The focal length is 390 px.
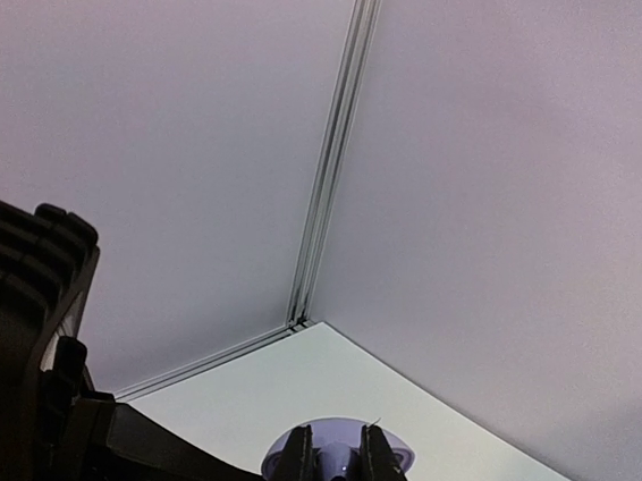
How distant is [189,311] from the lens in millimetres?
608

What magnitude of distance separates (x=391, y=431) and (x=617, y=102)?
570mm

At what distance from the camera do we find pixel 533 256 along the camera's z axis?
0.49m

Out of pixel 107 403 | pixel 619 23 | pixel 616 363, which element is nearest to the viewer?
pixel 107 403

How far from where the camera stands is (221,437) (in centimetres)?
47.4

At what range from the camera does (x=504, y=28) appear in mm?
454

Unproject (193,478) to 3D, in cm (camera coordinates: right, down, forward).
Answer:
(-3.9, 7.1, 9.7)

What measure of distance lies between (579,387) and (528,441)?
0.14 meters

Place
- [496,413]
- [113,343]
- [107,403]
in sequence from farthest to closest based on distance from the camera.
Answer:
[496,413]
[113,343]
[107,403]

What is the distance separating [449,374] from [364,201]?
0.34 meters

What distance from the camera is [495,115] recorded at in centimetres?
49.4

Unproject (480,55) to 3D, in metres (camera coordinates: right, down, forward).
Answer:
(0.231, -0.272, 0.488)

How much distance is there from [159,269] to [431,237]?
0.42 metres

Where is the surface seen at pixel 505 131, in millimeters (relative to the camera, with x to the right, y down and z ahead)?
(259, -155, 488)

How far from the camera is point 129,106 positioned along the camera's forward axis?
405mm

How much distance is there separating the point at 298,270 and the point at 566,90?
0.58 m

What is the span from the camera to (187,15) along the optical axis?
0.40 m

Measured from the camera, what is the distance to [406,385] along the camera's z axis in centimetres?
64.9

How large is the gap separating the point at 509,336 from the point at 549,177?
0.799 ft

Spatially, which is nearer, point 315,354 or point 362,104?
point 362,104

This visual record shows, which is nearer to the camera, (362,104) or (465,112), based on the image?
(465,112)

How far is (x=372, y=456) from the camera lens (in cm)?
7.6

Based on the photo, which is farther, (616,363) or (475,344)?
(475,344)
